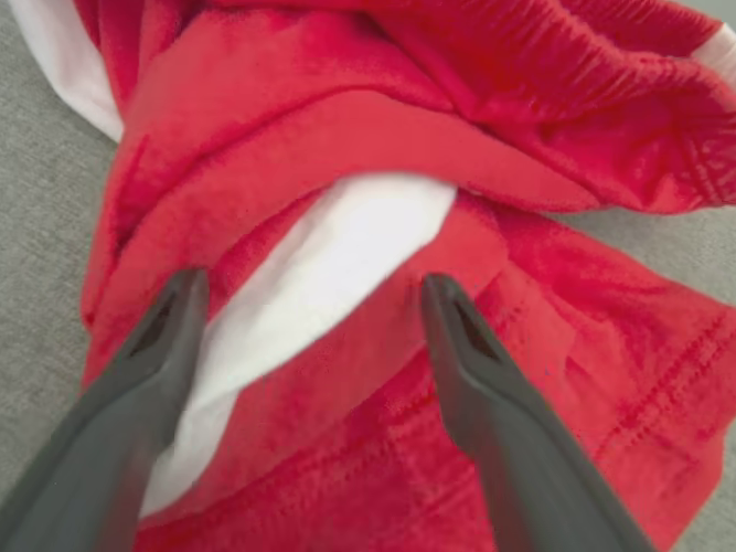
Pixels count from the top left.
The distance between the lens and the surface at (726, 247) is 19.0cm.
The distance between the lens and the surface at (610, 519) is 6.7cm.
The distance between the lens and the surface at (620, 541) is 6.6cm.
